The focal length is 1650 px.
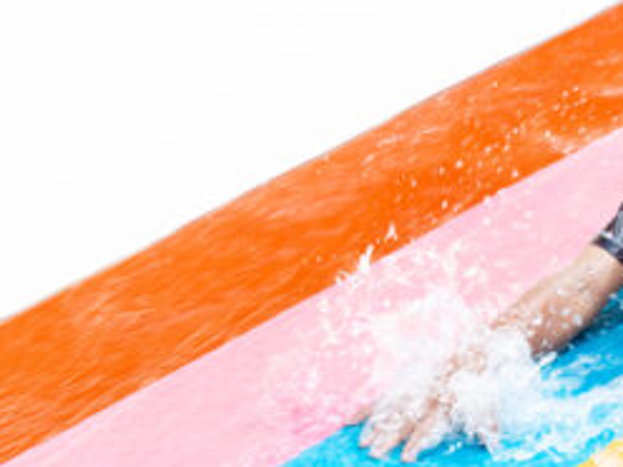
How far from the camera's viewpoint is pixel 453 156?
3.88 m

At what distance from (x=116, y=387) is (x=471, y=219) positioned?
88 cm

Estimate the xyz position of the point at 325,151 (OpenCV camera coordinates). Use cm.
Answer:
(4, -20, 415)

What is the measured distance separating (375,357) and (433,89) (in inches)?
60.4

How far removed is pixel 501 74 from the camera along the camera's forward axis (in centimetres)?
436

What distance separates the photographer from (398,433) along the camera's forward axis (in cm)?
277

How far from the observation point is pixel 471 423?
2733 millimetres

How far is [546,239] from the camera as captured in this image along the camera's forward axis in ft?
11.2

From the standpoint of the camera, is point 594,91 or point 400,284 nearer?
point 400,284

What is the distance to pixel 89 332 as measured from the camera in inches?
136

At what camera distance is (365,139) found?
13.6ft

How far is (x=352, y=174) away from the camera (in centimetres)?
393

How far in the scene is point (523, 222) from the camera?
3.50 meters

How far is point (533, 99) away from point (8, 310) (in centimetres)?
140

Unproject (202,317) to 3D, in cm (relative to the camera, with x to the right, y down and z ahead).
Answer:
(-22, 17, 340)

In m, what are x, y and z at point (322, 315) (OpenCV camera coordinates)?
(0.02, 0.16, 3.32)

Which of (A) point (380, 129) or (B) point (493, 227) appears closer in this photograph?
(B) point (493, 227)

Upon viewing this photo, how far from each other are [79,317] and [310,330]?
1.80 ft

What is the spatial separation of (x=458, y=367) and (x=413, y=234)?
758mm

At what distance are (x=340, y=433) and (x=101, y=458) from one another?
0.45m
